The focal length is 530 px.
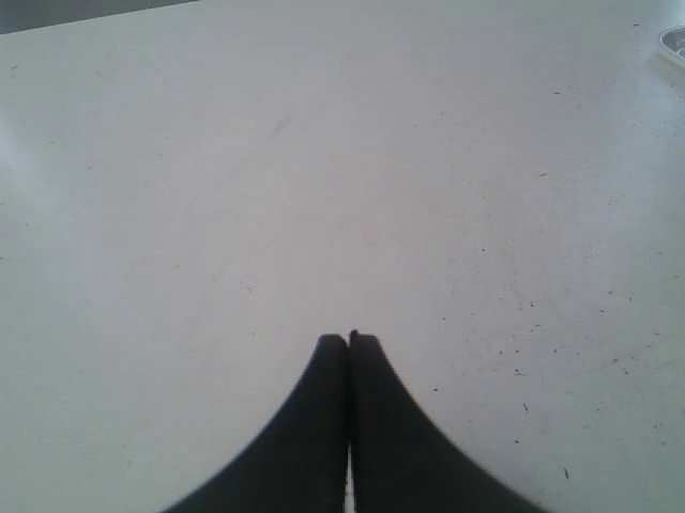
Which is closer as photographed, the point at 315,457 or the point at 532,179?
the point at 315,457

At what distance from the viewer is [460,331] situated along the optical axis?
0.879 ft

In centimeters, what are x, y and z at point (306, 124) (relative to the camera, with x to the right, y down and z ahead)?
(-2.7, -8.8, 42.5)

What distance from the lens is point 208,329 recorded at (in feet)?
0.931

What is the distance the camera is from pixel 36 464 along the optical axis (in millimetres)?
237

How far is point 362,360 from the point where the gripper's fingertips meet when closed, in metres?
0.018

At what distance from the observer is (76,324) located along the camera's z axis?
29.4 cm

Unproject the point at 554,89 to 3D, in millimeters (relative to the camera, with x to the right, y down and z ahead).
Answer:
(172, -115, 426)

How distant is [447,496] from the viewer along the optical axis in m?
0.061

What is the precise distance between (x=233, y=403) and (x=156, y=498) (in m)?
0.049

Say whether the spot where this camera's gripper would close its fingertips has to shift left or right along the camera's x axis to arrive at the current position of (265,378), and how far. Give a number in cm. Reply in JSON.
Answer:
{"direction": "left", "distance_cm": 3.8}

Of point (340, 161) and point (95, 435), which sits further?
point (340, 161)

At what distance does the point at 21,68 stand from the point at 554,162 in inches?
20.70

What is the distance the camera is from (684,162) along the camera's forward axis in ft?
1.120

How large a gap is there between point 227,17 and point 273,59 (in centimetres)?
13.2

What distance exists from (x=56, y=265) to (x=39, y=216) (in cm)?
5.8

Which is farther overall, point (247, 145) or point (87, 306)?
point (247, 145)

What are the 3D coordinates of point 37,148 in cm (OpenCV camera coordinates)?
(-24.6, -6.9, 43.3)

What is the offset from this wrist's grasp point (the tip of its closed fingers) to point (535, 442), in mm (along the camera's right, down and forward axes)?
(80, 57, 104)

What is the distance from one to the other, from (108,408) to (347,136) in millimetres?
249

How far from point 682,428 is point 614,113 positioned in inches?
9.77

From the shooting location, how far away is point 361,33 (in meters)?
0.546

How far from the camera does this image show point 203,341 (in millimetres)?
278

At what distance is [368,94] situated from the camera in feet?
1.477

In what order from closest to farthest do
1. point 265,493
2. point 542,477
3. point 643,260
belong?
point 265,493 → point 542,477 → point 643,260

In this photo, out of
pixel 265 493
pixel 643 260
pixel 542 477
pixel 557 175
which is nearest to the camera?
pixel 265 493

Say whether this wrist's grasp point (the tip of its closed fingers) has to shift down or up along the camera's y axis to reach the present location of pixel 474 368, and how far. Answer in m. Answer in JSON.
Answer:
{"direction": "down", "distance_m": 0.033}
